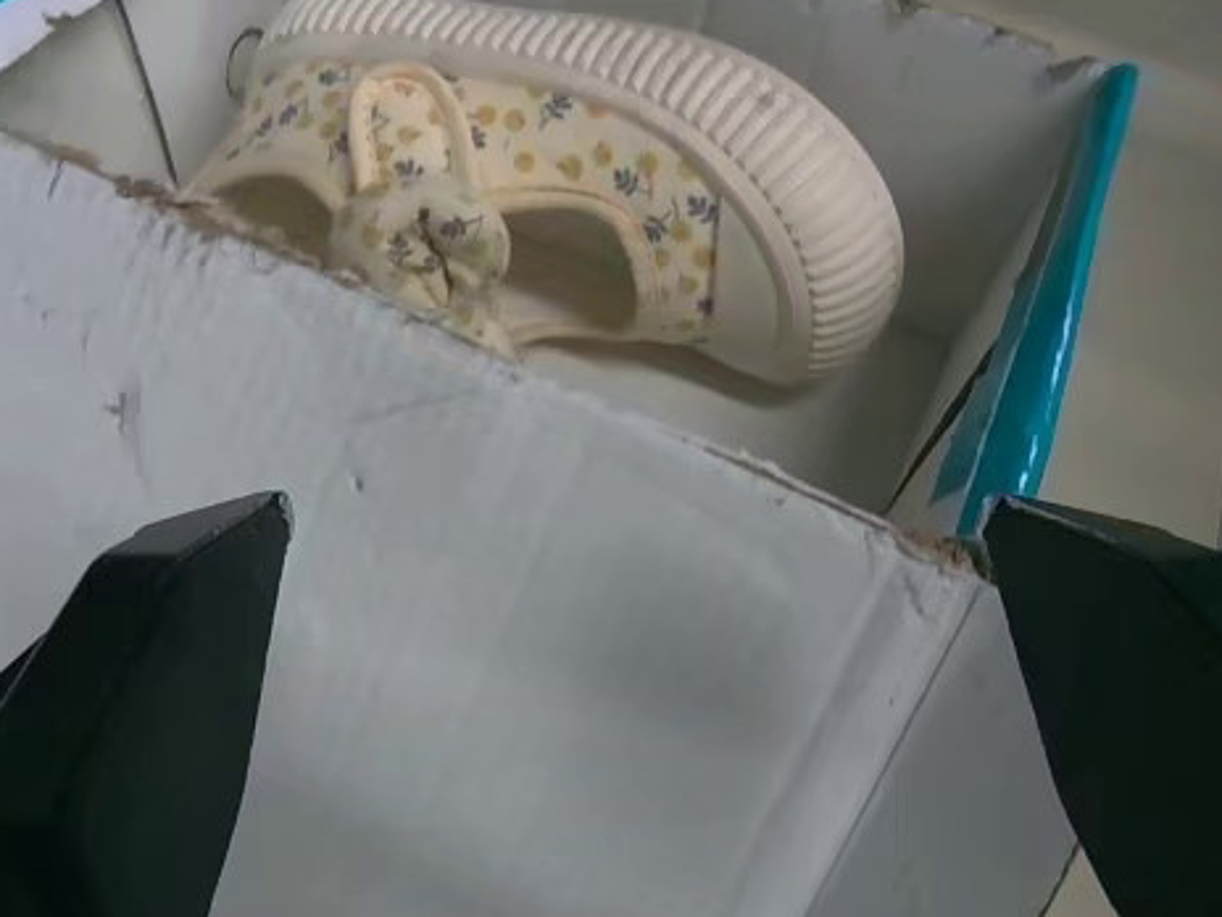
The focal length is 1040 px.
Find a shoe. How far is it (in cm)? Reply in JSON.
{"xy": [675, 198], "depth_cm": 21.4}
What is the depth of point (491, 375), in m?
0.145
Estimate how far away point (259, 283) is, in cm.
15.1
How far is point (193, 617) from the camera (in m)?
0.079
